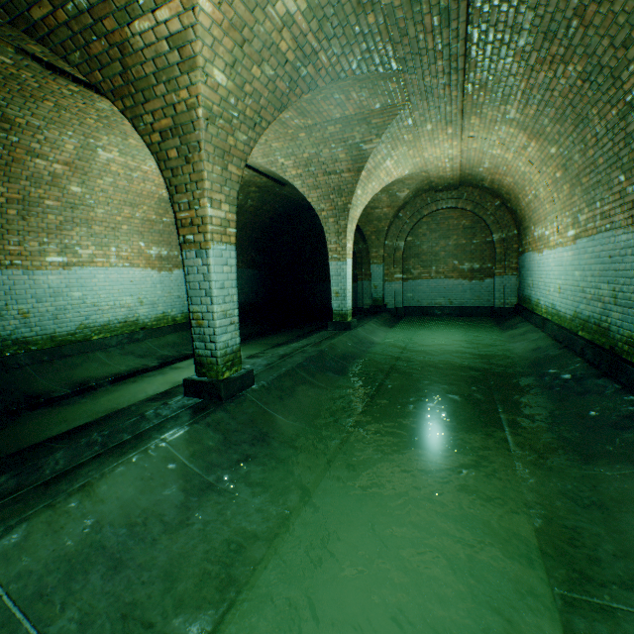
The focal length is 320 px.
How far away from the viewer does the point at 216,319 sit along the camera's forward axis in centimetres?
378

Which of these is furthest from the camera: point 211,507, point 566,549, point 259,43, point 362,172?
point 362,172

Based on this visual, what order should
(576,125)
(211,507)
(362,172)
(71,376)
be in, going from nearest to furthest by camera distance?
(211,507)
(576,125)
(71,376)
(362,172)

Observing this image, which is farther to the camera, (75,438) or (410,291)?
(410,291)

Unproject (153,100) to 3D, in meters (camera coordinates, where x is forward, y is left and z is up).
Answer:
(3.28, 1.70, 2.24)

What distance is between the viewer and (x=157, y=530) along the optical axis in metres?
2.19

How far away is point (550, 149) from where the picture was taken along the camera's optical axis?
5.56 metres

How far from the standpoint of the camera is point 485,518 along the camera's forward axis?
96.4 inches

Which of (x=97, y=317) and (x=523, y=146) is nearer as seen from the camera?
(x=523, y=146)

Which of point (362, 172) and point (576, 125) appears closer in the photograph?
point (576, 125)

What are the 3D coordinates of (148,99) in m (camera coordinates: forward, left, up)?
(3.29, 1.75, 2.25)

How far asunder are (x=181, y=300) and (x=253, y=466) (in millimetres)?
7770

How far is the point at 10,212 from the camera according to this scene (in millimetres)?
5785

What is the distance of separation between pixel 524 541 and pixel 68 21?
5777 mm

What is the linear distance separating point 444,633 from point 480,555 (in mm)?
627

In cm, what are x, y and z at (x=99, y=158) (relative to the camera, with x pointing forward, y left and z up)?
(640, 439, 321)

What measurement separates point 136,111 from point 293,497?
13.7 ft

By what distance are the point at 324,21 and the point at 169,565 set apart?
16.6 ft

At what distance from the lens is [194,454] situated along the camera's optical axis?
9.53ft

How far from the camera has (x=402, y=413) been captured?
4.35 metres

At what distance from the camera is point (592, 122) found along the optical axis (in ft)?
13.6

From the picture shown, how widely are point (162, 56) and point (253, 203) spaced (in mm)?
8277

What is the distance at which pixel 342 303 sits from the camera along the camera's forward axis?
841cm
